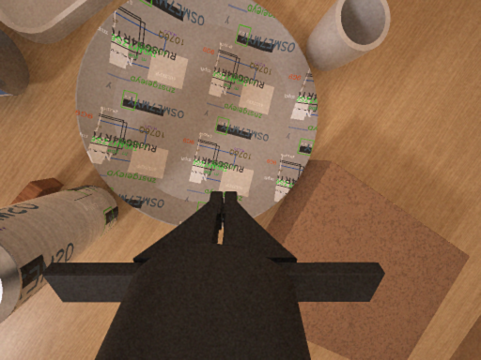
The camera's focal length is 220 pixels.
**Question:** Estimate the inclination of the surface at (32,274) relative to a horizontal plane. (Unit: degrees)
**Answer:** 90 degrees

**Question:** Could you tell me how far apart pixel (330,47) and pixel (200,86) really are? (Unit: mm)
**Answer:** 129 mm

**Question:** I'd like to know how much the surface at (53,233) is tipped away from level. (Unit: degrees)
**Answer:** 90 degrees

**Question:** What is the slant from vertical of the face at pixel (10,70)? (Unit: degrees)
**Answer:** 0 degrees

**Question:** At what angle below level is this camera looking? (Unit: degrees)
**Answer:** 77 degrees

